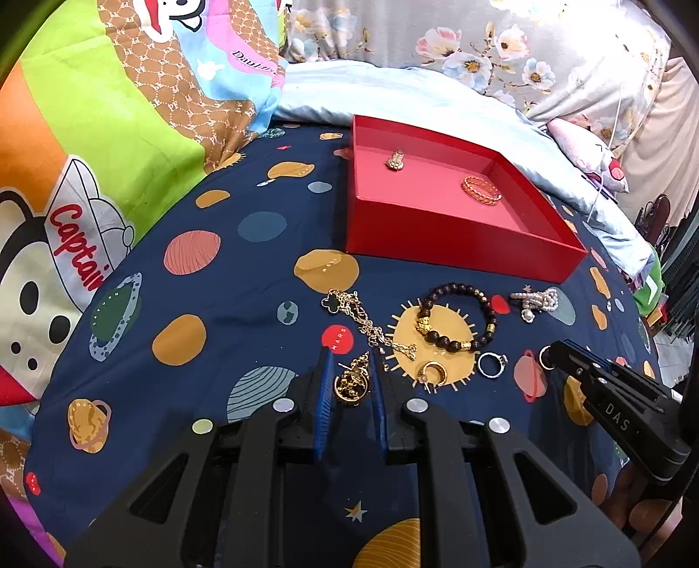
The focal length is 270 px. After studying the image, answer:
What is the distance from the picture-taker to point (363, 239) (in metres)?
0.192

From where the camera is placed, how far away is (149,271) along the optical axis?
0.164 meters

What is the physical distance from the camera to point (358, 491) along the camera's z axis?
0.340 feet

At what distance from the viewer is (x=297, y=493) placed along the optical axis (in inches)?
3.89

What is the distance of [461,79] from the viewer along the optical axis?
85.7 centimetres

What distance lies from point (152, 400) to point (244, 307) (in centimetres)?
8.4

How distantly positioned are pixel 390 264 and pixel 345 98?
1.304 ft

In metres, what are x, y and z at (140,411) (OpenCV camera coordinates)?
(-0.117, 0.071, 0.103)

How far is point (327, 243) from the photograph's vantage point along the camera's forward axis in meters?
0.210

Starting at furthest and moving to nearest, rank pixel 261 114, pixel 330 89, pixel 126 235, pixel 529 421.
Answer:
pixel 330 89 > pixel 261 114 > pixel 126 235 > pixel 529 421

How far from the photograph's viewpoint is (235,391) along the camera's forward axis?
12.6 centimetres

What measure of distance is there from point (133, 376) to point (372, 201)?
0.610 feet

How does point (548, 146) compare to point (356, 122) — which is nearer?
point (356, 122)

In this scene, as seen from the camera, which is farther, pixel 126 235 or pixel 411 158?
pixel 411 158

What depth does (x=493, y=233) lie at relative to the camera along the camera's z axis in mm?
182

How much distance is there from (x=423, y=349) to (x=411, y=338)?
0.035 ft

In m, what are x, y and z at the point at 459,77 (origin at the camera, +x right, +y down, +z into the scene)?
(0.485, -0.913, 0.852)
